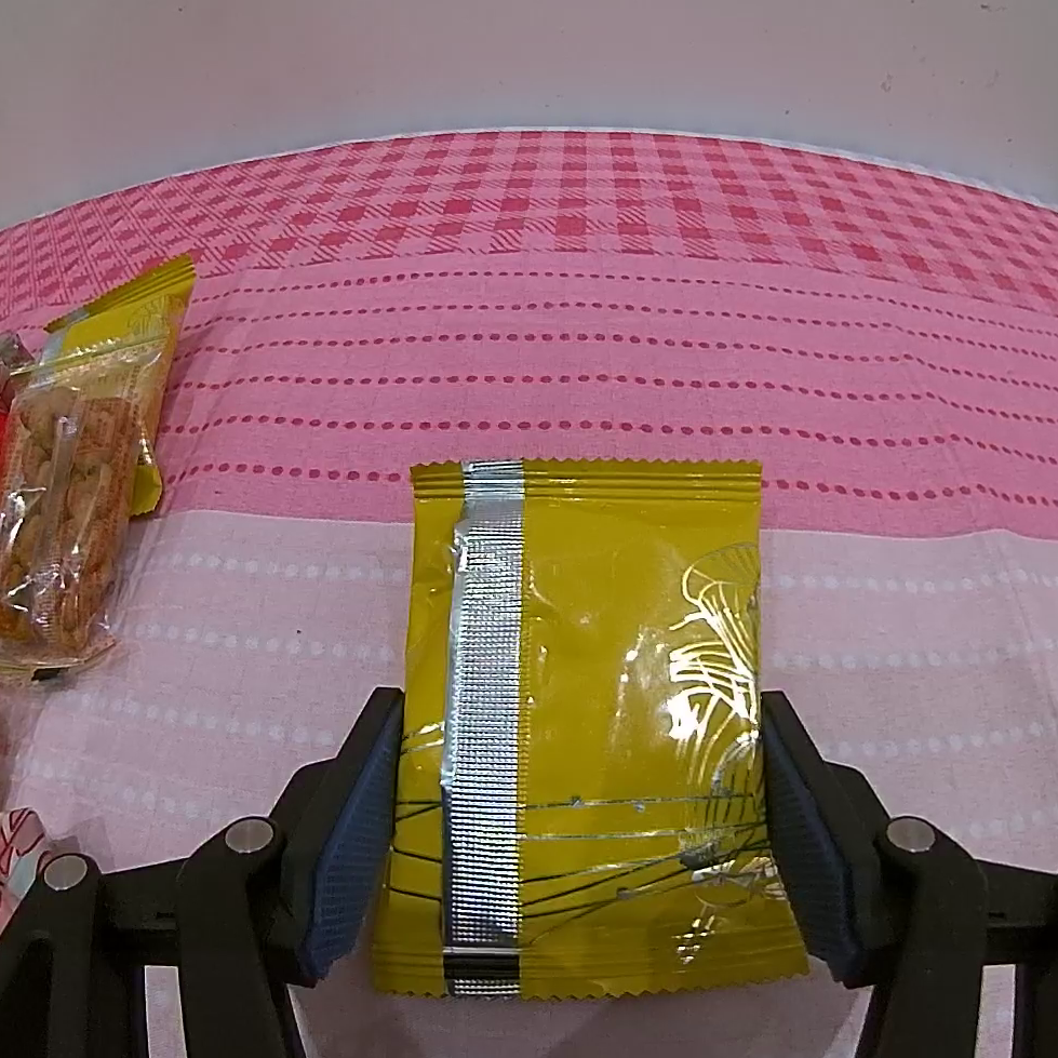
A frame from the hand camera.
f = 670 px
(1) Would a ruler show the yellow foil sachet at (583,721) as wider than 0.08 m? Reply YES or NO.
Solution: NO
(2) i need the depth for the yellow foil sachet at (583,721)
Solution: 10.3 cm
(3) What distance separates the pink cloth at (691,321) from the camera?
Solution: 20.7 cm
